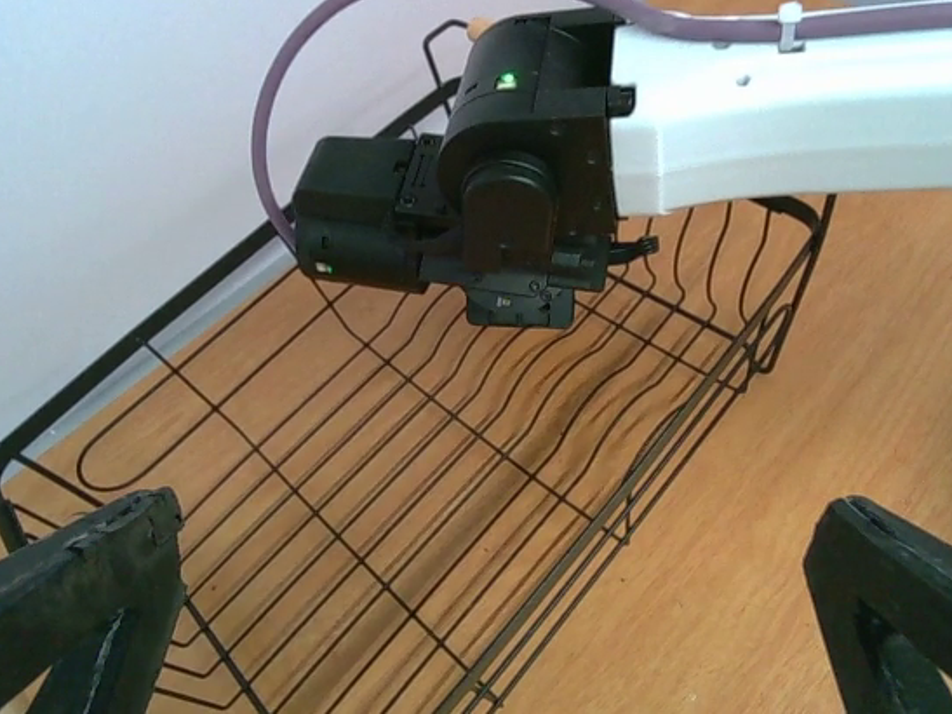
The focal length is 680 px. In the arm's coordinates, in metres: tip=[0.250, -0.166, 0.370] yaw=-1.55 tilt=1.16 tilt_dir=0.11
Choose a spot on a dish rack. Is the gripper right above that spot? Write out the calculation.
Dish rack: pixel (409, 483)
Going straight down, the gripper lands: below the image
Gap right in the image ≈ -0.140 m
Gap up in the image ≈ 0.176 m
Image right, in the arm's axes = (cos(yaw), sin(yaw)) = (cos(-1.55), sin(-1.55)) = (0.021, -1.000)
Image up, in the arm's axes = (-sin(yaw), cos(yaw)) = (1.000, 0.021)
Move = gap right · image right + gap up · image up = -0.140 · (0.021, -1.000) + 0.176 · (1.000, 0.021) = (0.173, 0.144) m
Goal = tip + move = (0.250, -0.166) + (0.173, 0.144) = (0.423, -0.022) m
Length of the move = √(0.173² + 0.144²) = 0.225 m
Lined up (within 0.02 m)? 0.225 ≥ 0.02, so no
